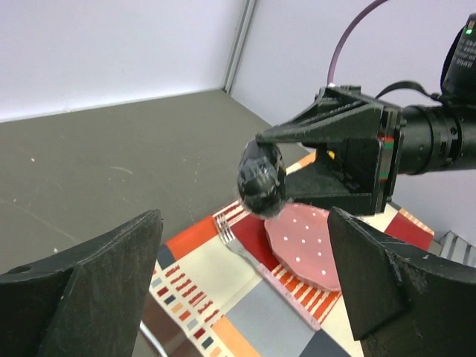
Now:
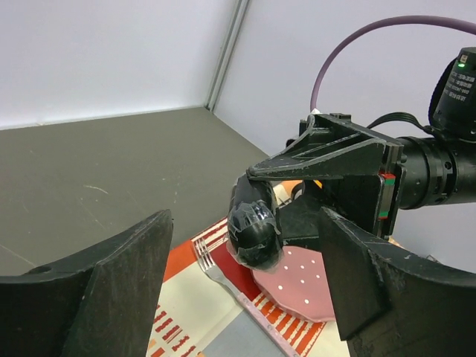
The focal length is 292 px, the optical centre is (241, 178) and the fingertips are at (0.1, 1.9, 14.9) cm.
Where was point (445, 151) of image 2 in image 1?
[451, 117]
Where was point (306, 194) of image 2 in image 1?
[316, 162]
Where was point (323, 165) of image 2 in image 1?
[323, 129]
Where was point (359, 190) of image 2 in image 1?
[363, 155]
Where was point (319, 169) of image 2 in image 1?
[320, 133]
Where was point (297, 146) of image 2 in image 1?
[305, 115]
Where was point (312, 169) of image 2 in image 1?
[313, 132]
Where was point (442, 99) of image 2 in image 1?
[451, 66]
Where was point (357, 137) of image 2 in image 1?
[358, 104]
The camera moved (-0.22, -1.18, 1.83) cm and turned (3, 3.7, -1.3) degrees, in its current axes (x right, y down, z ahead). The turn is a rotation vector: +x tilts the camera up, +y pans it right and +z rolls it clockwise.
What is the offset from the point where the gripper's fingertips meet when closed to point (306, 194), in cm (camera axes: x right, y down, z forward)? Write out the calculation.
In image 1: (316, 162)
Lens distortion: small
Without the rotation = (316, 162) rotated by (-3, -3.7, 1.3) degrees = (296, 179)
Shift in y = 179 − 194 = -15 px
Pixels from centre = 179 − 178 = 1 px
Depth = (focal length × move down − pixels from centre × move ahead) ÷ shift = (292 × (-1.18) − 1 × 1.83) ÷ (-15) = (-344.56 − 1.83) ÷ (-15) = -346.39 ÷ (-15) = 23.1 cm
Right of the camera = (x − centre x) × depth ÷ focal length = (306 − 241) × 23.1 ÷ 292 = 5.1 cm
Down from the camera = (y − centre y) × depth ÷ focal length = (194 − 178) × 23.1 ÷ 292 = 1.3 cm
From the fingertips = (right, down, depth) − fingertips = (5.1, 1.3, 23.1) − (0.1, 1.9, 14.9) = (5.0, -0.6, 8.2) cm
Between the fingers? no
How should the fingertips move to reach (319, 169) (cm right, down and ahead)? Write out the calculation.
In image 1: (320, 133)
Lens distortion: too large to triangulate
Depth ≈ 17.0 cm
Right of the camera = (x − centre x) × depth ÷ focal length = (319 − 241) × 17.0 ÷ 292 = 4.5 cm
Down from the camera = (y − centre y) × depth ÷ focal length = (169 − 178) × 17.0 ÷ 292 = -0.5 cm
From the fingertips = (right, down, depth) − fingertips = (4.5, -0.5, 17.0) − (0.1, 1.9, 14.9) = (4.4, -2.4, 2.1) cm
Between the fingers? no
